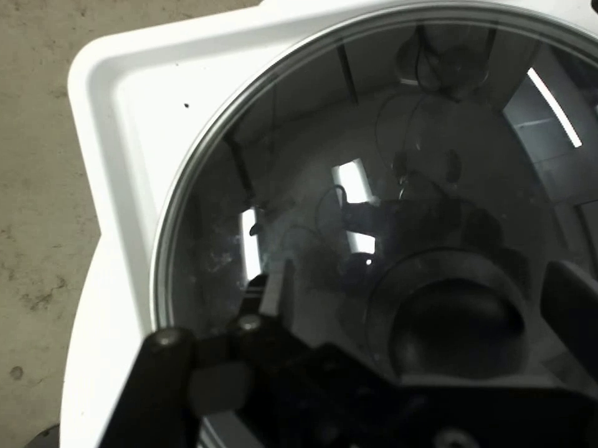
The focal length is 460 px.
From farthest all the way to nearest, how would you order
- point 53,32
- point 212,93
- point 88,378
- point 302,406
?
point 53,32 → point 88,378 → point 212,93 → point 302,406

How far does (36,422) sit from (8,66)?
882 mm

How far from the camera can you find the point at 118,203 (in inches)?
12.73

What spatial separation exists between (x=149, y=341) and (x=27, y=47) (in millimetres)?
1237

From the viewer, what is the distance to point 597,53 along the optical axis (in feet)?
0.607

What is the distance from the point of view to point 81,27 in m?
1.076

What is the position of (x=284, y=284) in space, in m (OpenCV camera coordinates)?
(-0.004, 0.018, 0.138)

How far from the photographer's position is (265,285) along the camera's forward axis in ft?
0.461

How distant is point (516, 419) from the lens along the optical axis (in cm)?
8.6

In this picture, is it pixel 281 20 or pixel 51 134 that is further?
pixel 51 134

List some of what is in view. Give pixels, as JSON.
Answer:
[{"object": "black round knob", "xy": [460, 330]}]

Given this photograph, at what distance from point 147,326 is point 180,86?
0.169m

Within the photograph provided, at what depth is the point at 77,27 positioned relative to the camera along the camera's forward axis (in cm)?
107.8

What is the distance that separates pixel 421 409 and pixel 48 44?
4.136ft

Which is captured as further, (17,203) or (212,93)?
(17,203)

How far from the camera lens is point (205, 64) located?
0.308 meters

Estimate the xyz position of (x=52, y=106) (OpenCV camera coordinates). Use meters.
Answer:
(-0.578, -0.278, 1.119)

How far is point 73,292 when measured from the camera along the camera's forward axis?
3.822ft
